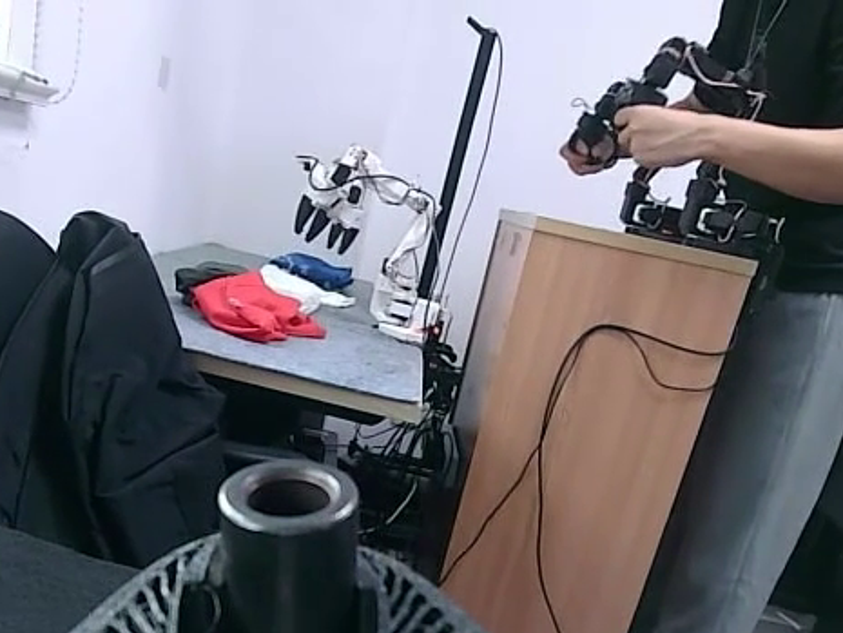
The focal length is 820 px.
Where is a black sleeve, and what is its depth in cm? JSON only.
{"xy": [289, 608], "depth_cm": 11.7}
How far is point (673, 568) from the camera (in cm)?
138.8
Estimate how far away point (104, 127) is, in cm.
152.2
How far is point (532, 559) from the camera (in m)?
1.304
